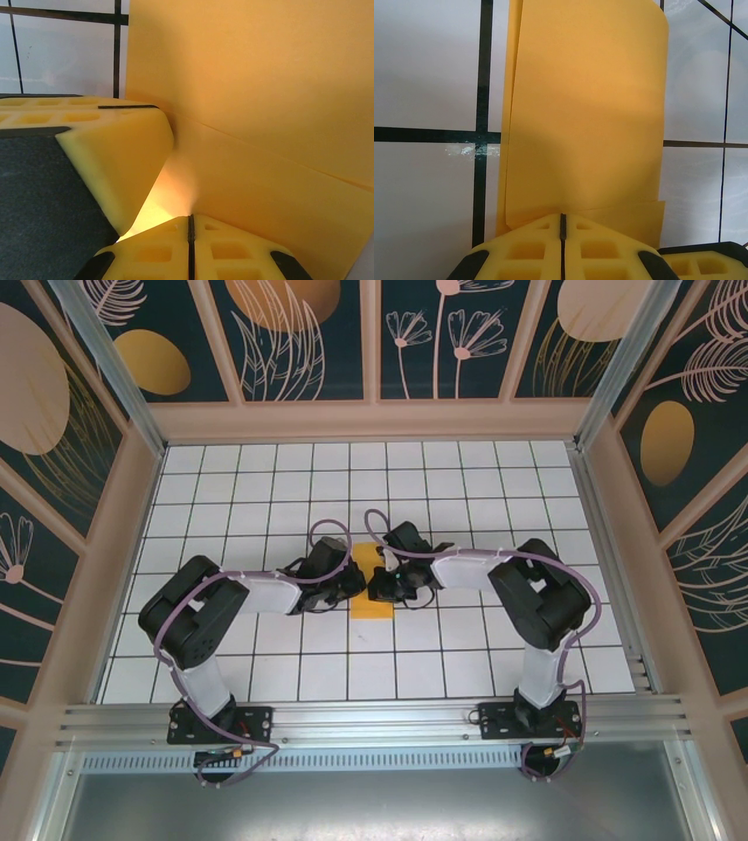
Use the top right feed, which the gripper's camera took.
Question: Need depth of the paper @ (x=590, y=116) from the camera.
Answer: around 102 millimetres

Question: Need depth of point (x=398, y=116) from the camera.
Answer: around 63 millimetres

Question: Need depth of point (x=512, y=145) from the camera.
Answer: around 82 millimetres

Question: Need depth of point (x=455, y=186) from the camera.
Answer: around 73 millimetres

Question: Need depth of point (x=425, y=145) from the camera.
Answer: around 67 millimetres

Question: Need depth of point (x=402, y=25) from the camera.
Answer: around 63 millimetres

